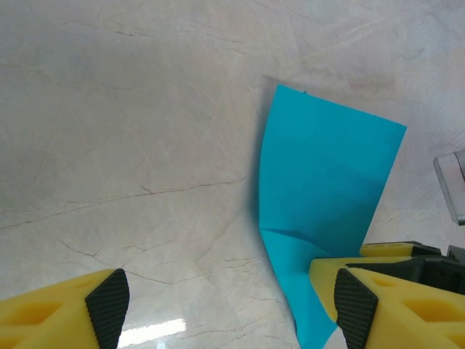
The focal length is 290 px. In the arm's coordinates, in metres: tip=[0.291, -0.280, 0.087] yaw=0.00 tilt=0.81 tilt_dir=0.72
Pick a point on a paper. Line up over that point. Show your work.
Paper: pixel (323, 182)
Where the gripper would land: (147, 248)
Offset right in the picture ≈ 0.121 m
Offset up in the picture ≈ 0.034 m
Picture right, in the arm's axes = (cos(yaw), sin(yaw)) = (cos(0.00), sin(0.00)) = (1.000, 0.000)
Picture up, in the arm's axes = (-sin(yaw), cos(yaw)) = (0.000, 1.000)
Move = offset right * picture right + offset up * picture up = 0.121 * (1.000, 0.000) + 0.034 * (0.000, 1.000) = (0.121, 0.034) m
Target = tip + move = (0.291, -0.280) + (0.121, 0.034) = (0.412, -0.246) m
Length of the move = sqrt(0.121^2 + 0.034^2) = 0.126 m
Lined up before the move (within 0.02 m)? 0.126 >= 0.02, so no
